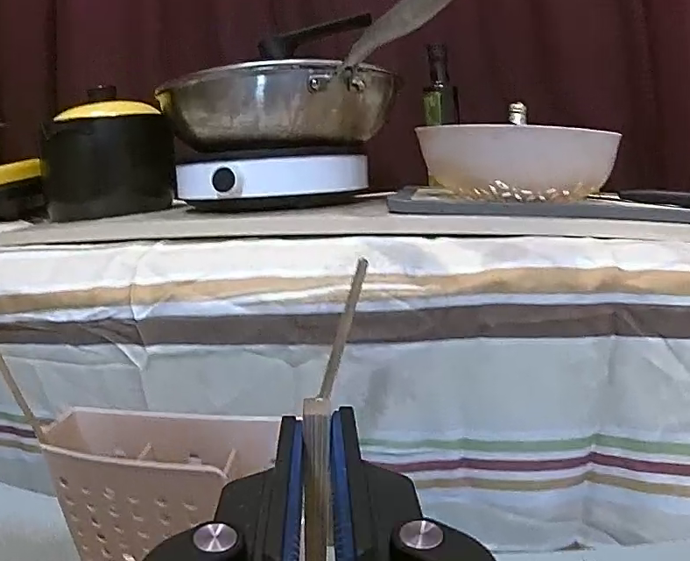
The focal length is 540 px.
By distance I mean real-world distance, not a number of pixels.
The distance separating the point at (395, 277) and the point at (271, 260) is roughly 124 mm.
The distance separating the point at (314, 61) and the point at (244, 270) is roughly 235 mm.
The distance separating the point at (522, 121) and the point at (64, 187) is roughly 714 mm.
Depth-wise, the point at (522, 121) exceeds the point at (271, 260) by 300 mm.
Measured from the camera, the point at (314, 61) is 540 mm away.
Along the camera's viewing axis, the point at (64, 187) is 700 mm out.
